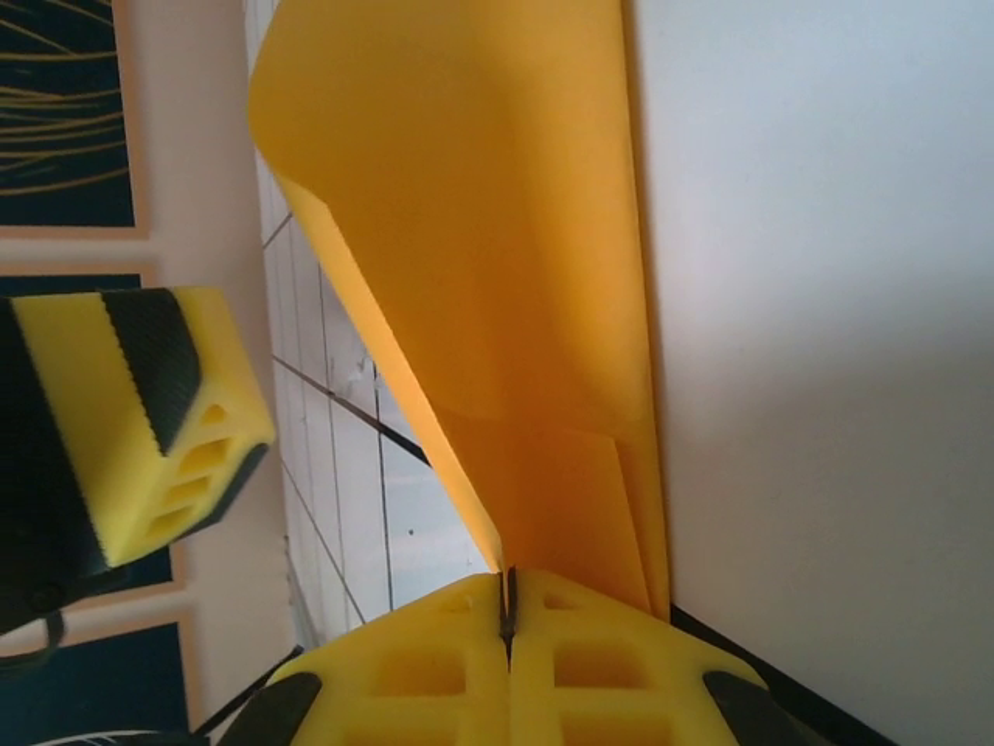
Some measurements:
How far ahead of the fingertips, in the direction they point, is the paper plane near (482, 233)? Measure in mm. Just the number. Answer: 21
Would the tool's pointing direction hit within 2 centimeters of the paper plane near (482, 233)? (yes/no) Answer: no
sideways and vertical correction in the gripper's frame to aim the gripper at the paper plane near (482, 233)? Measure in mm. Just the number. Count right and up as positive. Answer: (-4, 52)
